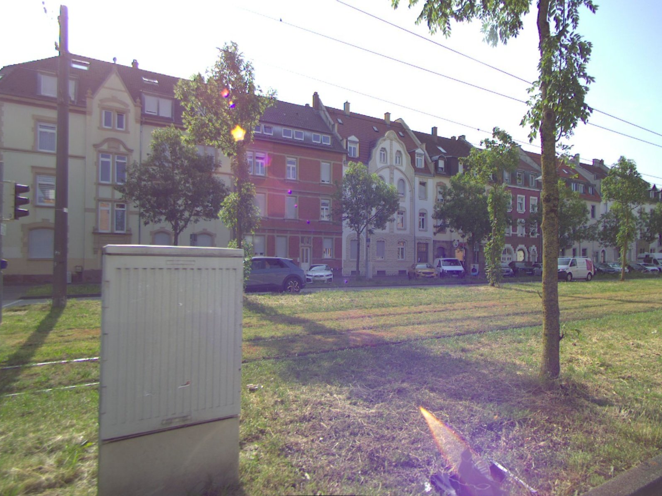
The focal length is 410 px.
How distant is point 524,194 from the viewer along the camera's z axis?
55.8 m

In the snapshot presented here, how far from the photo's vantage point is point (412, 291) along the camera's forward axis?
16510 millimetres

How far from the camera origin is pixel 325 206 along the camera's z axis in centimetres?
3967

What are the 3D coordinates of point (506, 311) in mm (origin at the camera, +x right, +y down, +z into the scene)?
(4837, 1690, 11254)

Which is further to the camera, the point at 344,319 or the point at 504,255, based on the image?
the point at 504,255

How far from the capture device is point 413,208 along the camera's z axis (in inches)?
1788

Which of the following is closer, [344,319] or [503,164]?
[344,319]

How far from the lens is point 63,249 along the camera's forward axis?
38.2 ft

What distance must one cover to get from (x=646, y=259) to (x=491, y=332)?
6208 centimetres

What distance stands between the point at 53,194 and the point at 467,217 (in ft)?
102

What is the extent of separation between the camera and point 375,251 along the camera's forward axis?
42.7m

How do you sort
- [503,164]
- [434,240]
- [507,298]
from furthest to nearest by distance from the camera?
[434,240], [503,164], [507,298]

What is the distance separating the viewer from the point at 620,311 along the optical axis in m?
11.2

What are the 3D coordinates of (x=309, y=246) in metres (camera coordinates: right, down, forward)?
(-2.02, -0.10, 38.64)

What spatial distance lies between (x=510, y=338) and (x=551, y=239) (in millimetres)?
3710

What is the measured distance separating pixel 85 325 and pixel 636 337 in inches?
437

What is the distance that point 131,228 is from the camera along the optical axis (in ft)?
100

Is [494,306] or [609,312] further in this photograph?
[494,306]

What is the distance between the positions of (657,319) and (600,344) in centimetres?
393

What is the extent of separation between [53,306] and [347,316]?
801 cm

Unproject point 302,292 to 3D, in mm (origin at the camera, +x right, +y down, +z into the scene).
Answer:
(-1080, 1618, 15227)

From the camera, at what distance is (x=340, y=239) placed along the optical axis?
40.4 metres

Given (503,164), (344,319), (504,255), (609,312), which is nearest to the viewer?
(344,319)
